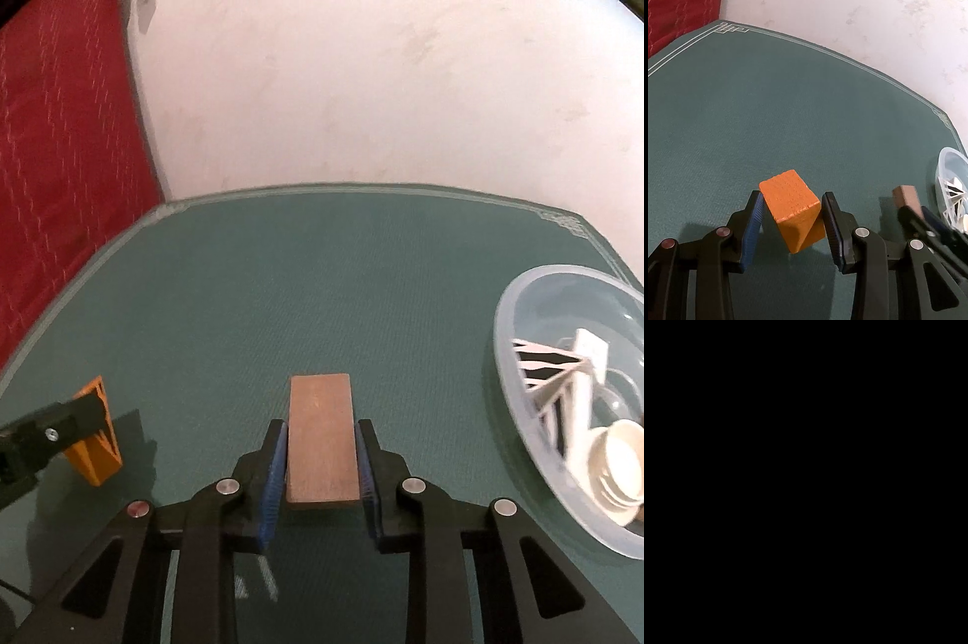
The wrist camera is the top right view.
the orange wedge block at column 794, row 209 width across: 3 centimetres
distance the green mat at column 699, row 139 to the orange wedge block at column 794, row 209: 13 centimetres
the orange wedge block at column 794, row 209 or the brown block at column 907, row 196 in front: the orange wedge block
